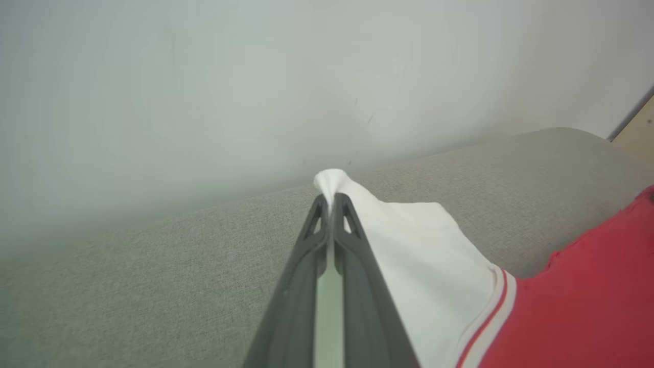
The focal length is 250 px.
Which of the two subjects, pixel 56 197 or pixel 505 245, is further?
pixel 56 197

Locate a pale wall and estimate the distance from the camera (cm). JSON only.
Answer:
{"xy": [205, 76], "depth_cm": 28.9}

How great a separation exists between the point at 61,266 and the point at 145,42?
0.769 feet

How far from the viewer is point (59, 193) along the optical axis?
296 mm

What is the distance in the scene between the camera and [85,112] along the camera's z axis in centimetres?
26.0

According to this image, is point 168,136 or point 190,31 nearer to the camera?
point 190,31

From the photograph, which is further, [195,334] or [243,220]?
[243,220]

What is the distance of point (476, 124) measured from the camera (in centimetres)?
55.6

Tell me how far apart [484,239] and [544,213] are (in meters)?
0.089

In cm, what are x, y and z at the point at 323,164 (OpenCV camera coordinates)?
(-0.7, -5.5, 44.5)

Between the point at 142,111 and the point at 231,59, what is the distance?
12.2cm

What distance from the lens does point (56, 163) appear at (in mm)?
276

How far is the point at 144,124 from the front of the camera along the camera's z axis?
0.959 feet

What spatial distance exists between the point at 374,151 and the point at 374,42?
0.620ft

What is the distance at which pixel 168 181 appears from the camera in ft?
1.141

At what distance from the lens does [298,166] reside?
1.399 ft

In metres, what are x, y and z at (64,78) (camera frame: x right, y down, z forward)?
(-0.271, -0.119, 0.235)

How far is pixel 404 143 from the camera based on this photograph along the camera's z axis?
1.631ft
